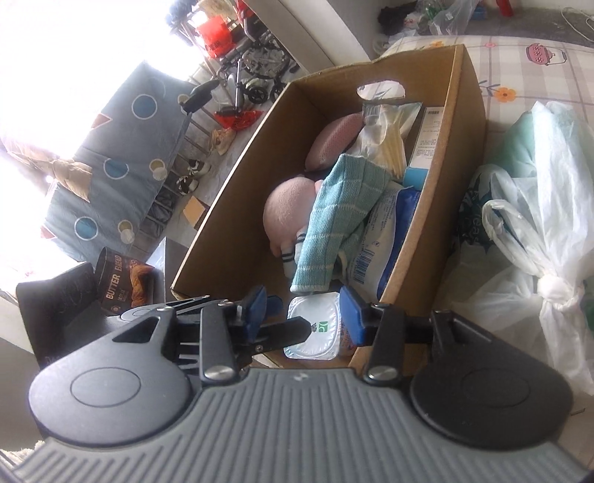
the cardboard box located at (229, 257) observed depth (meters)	0.398
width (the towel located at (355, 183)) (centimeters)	5.7
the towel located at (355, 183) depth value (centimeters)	28.0
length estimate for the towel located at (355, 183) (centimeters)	15.5
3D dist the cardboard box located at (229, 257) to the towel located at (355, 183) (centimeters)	21.7
